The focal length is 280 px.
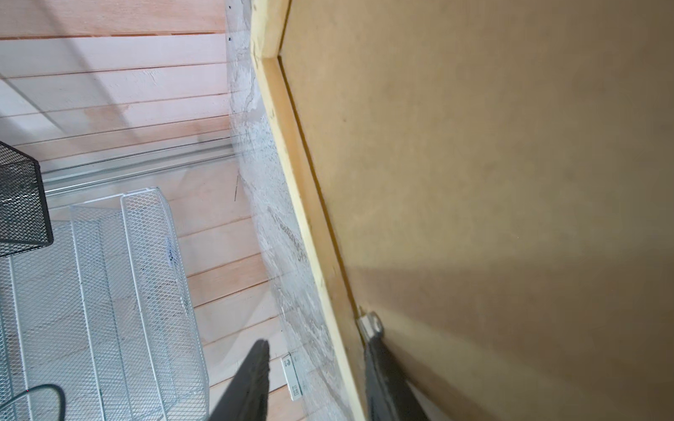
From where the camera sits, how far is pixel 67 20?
0.226 metres

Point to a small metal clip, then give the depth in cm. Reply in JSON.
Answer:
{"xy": [369, 324], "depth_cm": 10.2}

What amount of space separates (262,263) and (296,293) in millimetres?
317

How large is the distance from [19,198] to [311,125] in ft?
1.439

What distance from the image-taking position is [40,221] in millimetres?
330

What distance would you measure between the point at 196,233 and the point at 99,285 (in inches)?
6.70

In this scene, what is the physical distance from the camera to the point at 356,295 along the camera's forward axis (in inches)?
4.24

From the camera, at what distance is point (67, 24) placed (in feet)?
0.754

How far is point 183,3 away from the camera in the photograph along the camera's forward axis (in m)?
0.246

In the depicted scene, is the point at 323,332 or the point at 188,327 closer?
the point at 323,332

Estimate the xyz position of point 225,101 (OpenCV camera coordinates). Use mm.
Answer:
(-177, -160, 422)

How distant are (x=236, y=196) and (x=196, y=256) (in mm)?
131

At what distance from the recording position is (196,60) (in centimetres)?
32.0

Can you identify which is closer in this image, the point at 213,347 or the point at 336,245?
the point at 336,245

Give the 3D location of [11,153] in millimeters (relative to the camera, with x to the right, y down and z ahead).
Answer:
(-385, -63, 302)

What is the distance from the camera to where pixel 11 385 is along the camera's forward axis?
395 mm

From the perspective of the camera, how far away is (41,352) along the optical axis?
1.394 ft

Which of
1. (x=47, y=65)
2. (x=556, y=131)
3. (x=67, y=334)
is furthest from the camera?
(x=67, y=334)
